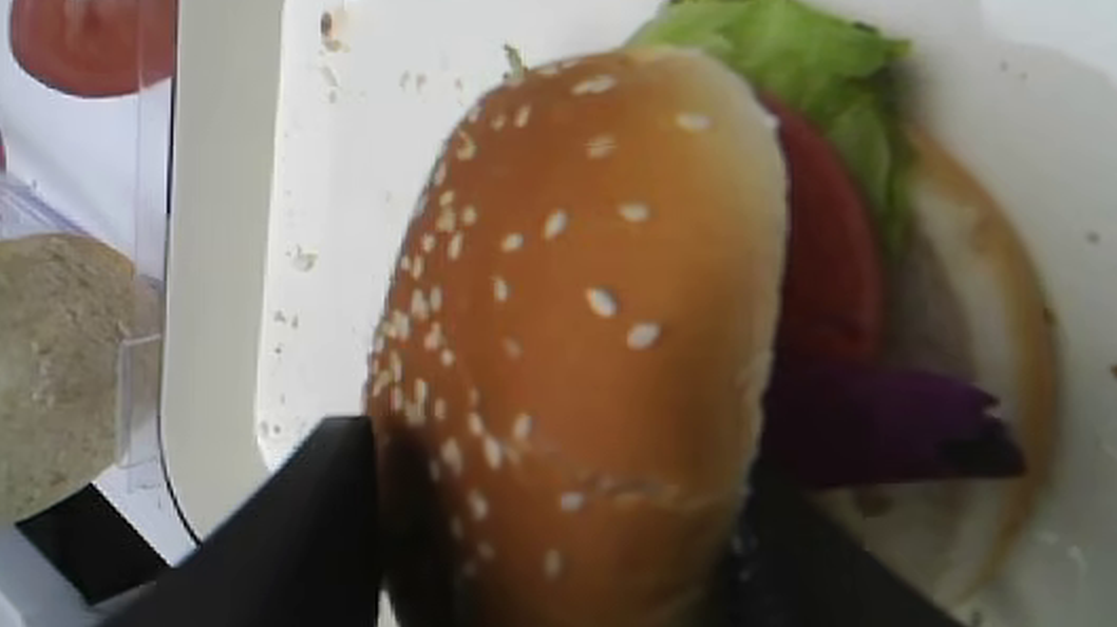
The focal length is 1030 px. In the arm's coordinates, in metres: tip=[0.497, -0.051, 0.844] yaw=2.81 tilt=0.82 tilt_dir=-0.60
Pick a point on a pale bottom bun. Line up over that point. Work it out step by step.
Pale bottom bun: pixel (982, 353)
Going straight down, the gripper lands at: (532, 500)
Gap right in the image ≈ 0.026 m
Gap up in the image ≈ 0.012 m
Image right, in the arm's axes = (cos(yaw), sin(yaw)) = (cos(2.81), sin(2.81)) = (-0.946, 0.326)
Image up, in the arm's axes = (-sin(yaw), cos(yaw)) = (-0.326, -0.946)
Move = gap right × image right + gap up × image up = 0.026 × (-0.946, 0.326) + 0.012 × (-0.326, -0.946) = (-0.029, -0.003) m
Goal = tip + move = (0.497, -0.051) + (-0.029, -0.003) = (0.468, -0.054) m
Distance to move = √((-0.029)² + (-0.003)²) = 0.029 m
Already lined up (within 0.02 m)? 0.029 ≥ 0.02, so no
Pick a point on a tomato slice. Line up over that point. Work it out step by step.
Tomato slice: pixel (826, 260)
Going straight down, the gripper lands at: (532, 500)
Gap right in the image ≈ 0.013 m
Gap up in the image ≈ 0.024 m
Image right, in the arm's axes = (cos(yaw), sin(yaw)) = (cos(2.81), sin(2.81)) = (-0.946, 0.326)
Image up, in the arm's axes = (-sin(yaw), cos(yaw)) = (-0.326, -0.946)
Move = gap right × image right + gap up × image up = 0.013 × (-0.946, 0.326) + 0.024 × (-0.326, -0.946) = (-0.020, -0.018) m
Goal = tip + move = (0.497, -0.051) + (-0.020, -0.018) = (0.477, -0.069) m
Distance to move = √((-0.020)² + (-0.018)²) = 0.027 m
Already lined up (within 0.02 m)? 0.027 ≥ 0.02, so no
